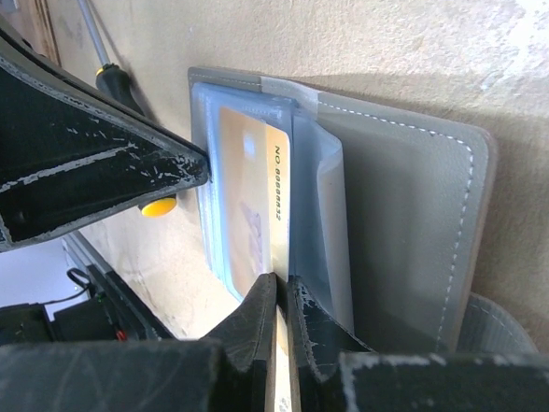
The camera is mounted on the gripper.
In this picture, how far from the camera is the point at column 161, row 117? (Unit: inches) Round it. 10in
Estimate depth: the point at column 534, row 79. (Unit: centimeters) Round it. 8cm
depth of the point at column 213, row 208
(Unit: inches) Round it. 7in
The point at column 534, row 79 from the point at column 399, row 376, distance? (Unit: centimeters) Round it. 8cm
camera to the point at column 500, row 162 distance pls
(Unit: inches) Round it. 4in
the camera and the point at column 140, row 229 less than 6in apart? no
